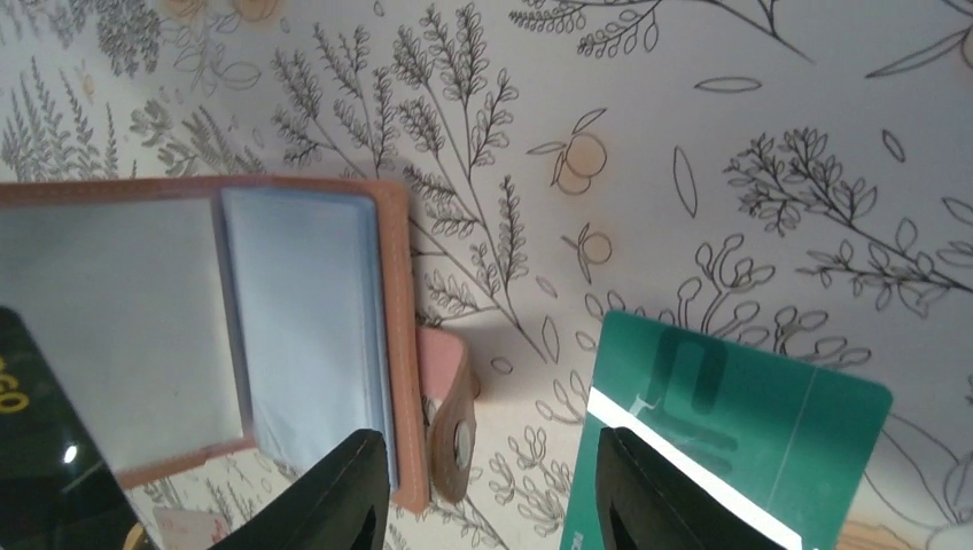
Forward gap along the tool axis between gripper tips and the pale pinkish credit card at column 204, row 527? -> About 9.8 cm along the axis.
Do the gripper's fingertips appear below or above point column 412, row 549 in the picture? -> In the picture, the gripper's fingertips are above point column 412, row 549.
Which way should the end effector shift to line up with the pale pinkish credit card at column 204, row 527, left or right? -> I'm going with left.
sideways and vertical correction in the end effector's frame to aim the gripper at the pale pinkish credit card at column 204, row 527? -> Shift 15.2 cm to the left and 15.4 cm down.
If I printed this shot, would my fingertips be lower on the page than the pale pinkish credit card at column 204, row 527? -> No.
